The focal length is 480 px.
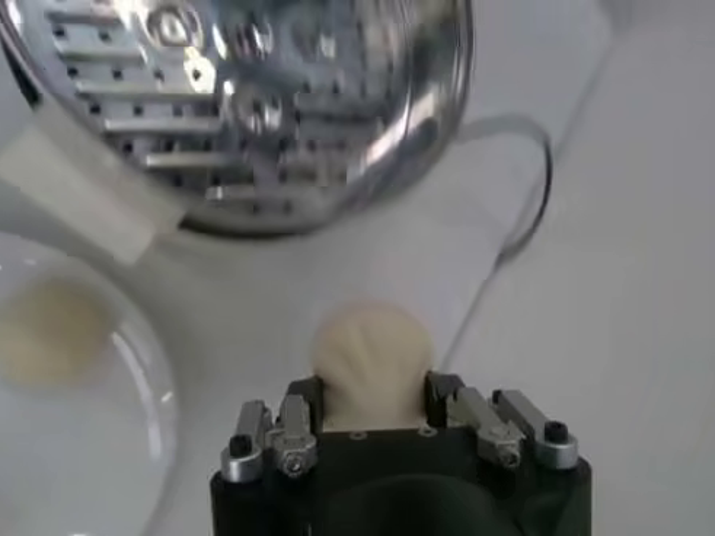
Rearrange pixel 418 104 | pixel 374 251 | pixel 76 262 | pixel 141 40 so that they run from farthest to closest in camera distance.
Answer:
pixel 374 251 → pixel 76 262 → pixel 418 104 → pixel 141 40

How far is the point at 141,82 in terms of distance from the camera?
12.05 inches

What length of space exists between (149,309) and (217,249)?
0.09m

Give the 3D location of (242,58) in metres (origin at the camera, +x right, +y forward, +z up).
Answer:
(-0.080, 0.334, 0.145)

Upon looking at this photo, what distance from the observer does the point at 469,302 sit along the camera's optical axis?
59.5 centimetres

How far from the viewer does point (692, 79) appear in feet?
1.89

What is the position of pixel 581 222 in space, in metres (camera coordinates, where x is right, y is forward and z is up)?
(0.255, 0.548, 0.052)

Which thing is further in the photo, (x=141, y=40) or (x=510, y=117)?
(x=510, y=117)

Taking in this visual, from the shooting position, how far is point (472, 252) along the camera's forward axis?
596 millimetres

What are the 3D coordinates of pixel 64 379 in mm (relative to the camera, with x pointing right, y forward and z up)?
(-248, 398, -94)

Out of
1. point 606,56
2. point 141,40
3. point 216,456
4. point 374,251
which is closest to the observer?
point 141,40

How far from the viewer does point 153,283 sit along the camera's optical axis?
44.7 cm

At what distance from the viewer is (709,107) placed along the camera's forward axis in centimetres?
58.0

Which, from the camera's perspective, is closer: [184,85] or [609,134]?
[184,85]

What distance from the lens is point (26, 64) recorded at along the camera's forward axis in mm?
254

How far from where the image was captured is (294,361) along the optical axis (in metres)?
0.51

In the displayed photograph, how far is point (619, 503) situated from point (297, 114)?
21.16 inches

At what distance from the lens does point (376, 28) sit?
0.36m

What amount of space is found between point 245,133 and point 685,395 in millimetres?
584

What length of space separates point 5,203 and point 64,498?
252mm

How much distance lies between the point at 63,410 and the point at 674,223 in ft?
2.19

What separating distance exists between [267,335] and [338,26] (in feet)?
0.98

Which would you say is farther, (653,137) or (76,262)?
(653,137)
